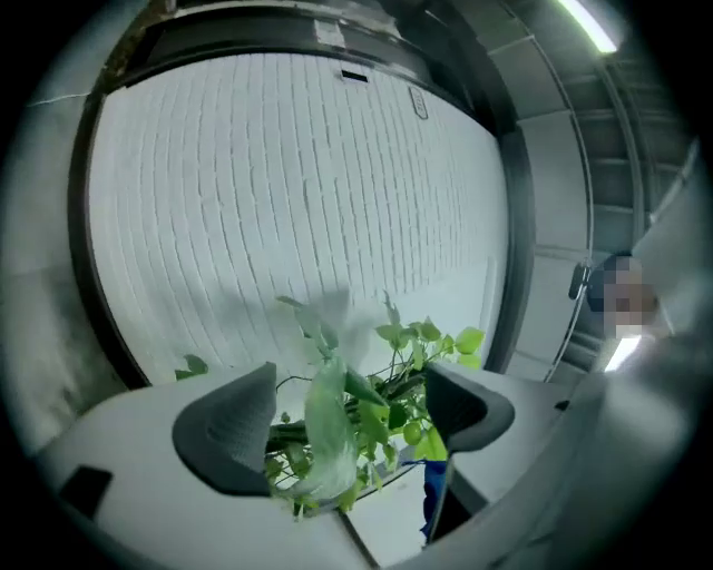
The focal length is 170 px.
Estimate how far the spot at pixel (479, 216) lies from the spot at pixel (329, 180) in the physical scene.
Approximately 1.333 metres

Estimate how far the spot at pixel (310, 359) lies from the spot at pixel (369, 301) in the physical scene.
Approximately 0.432 metres

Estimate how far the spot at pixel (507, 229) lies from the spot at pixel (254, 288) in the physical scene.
Approximately 2.546 metres

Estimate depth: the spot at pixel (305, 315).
Approximately 0.416 metres

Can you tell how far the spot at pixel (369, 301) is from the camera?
Approximately 0.879 metres

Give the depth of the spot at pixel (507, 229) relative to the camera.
Approximately 1.575 metres

